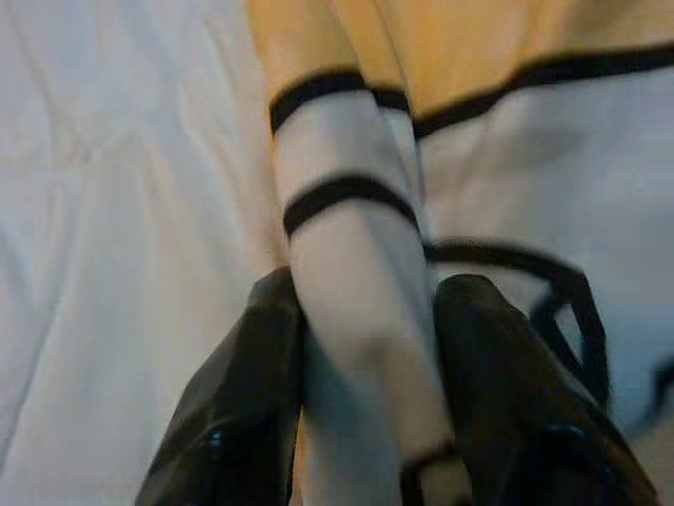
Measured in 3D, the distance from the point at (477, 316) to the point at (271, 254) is 2 inches.
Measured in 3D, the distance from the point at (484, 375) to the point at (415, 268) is 1 inch.
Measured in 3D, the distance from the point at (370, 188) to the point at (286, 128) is 1 inch.
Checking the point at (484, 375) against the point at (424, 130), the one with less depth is the point at (484, 375).
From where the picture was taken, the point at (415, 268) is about 3 inches away.
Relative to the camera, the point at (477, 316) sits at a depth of 3 inches.
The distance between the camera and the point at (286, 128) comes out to 4 inches.
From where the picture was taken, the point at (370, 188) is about 3 inches away.
